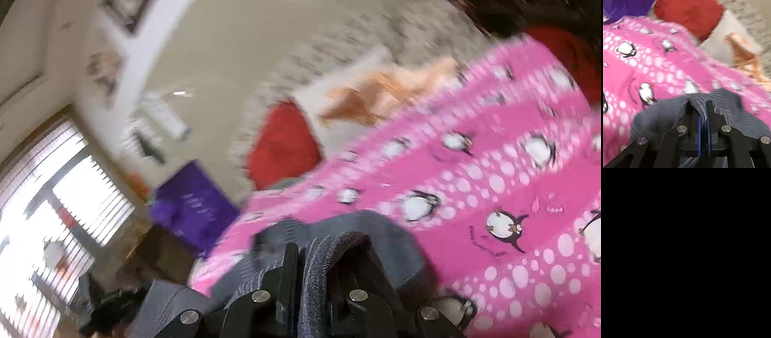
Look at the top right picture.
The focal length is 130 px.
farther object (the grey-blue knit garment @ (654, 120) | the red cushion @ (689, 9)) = red cushion
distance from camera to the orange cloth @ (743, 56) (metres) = 0.702
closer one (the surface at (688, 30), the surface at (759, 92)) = surface at (759, 92)
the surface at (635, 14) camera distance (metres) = 0.437
